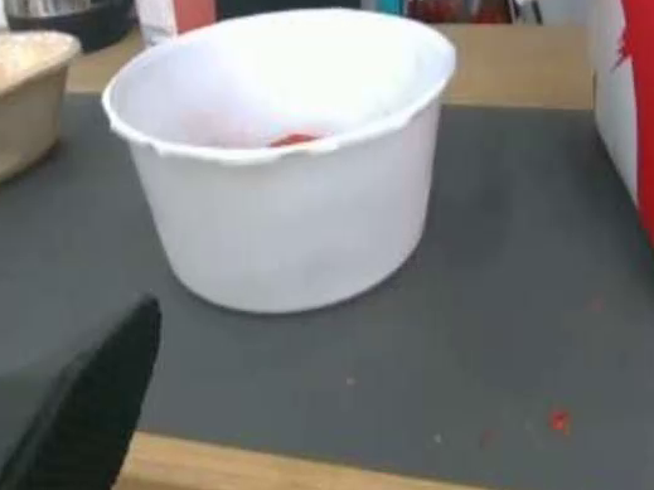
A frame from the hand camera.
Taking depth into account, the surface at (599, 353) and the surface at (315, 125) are 0.287 m apart.
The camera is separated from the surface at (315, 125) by 0.536 m.
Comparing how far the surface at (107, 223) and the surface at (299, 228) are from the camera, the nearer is the surface at (299, 228).
